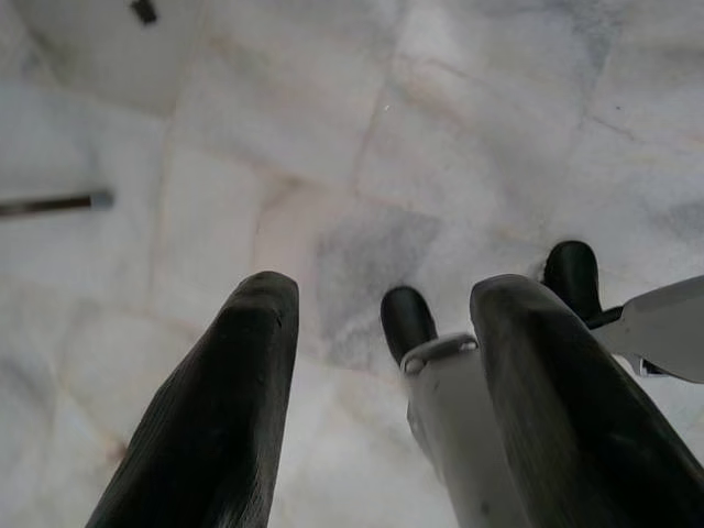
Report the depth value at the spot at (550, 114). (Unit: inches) The camera is 25.5 in from the spot at (550, 114).
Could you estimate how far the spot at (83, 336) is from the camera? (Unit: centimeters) Around 68.5 cm.
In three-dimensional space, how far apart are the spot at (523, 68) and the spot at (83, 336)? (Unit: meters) They're about 0.766 m apart.
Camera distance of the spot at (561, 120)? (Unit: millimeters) Approximately 649 mm.
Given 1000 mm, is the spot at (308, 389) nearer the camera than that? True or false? True.
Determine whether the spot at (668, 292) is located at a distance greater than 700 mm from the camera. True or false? False.
